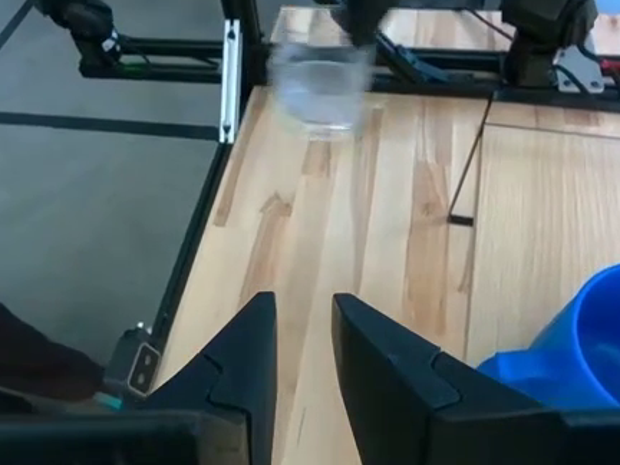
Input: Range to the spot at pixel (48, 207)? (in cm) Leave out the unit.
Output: 165.6
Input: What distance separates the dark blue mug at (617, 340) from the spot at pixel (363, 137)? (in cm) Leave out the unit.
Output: 38.9
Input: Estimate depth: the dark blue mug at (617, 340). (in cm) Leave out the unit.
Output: 28.7
